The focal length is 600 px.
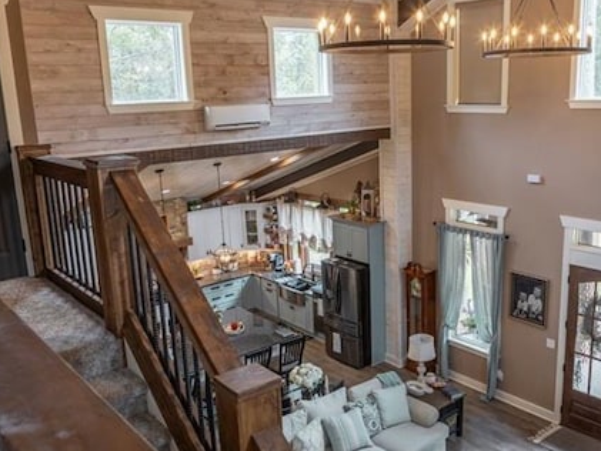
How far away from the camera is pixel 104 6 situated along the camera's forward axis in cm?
610

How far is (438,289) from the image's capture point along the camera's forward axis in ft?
28.7

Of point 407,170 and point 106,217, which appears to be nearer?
point 106,217

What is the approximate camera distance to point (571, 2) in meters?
6.50

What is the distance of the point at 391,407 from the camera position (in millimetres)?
6995

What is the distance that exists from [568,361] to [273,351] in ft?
13.7

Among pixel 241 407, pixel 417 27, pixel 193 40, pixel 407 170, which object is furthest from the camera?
pixel 407 170

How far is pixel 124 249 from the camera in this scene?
3264mm

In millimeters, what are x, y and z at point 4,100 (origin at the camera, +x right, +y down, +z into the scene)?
(-2344, -996, 5036)

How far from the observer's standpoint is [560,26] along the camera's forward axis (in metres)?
6.50

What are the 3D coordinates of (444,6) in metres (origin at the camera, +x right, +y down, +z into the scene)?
(1.89, -2.87, 7.78)

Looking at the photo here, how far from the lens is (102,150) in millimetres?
6282

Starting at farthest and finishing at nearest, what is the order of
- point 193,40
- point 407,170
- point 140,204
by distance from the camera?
point 407,170
point 193,40
point 140,204

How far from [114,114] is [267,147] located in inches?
73.7

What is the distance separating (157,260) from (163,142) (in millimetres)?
4303

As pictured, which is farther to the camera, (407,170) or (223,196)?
(223,196)

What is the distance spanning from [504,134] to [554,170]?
83cm

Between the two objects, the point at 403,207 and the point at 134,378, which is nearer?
the point at 134,378

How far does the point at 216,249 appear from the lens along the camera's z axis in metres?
12.7

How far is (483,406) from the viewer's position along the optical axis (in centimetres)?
814

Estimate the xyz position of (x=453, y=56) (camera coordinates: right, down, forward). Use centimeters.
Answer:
(204, -226, 792)

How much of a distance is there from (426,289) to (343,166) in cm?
308

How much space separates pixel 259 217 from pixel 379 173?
403 centimetres
